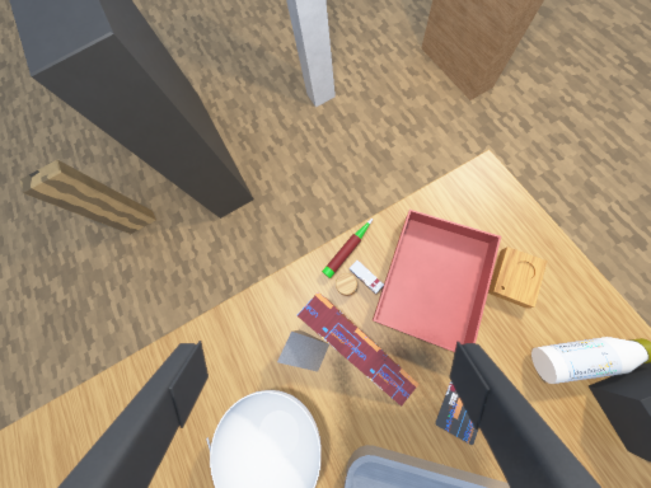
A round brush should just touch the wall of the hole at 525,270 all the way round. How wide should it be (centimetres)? 2.9
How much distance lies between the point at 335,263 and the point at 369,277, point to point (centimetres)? 5.9
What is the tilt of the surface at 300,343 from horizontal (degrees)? 51
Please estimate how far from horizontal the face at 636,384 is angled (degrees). 90
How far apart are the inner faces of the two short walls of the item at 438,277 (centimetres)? 17.8
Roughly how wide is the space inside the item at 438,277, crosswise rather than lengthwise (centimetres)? 13.4
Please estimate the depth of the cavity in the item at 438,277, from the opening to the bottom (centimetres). 3.4
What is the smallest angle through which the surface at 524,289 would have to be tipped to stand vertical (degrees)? 90
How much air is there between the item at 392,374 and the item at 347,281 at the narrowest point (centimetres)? 2.0
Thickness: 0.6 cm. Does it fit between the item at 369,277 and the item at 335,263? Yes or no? yes
